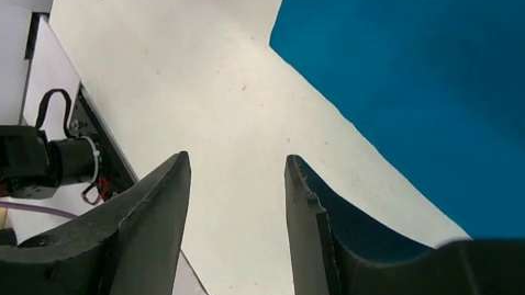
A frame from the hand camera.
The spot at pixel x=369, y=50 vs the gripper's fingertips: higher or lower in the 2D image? higher
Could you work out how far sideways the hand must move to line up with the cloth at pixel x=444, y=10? 4.3 inches right
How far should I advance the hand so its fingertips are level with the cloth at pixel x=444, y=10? 4.4 inches
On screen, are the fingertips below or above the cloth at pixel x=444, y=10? below
